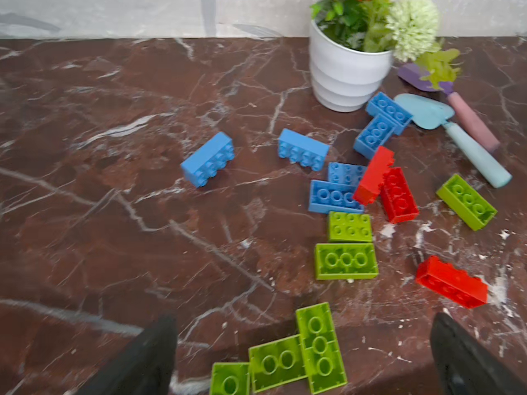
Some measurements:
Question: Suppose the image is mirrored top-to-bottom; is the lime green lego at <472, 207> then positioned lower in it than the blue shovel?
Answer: no

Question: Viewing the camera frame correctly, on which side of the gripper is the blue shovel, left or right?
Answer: right

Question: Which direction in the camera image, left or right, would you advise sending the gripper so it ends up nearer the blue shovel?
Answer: right

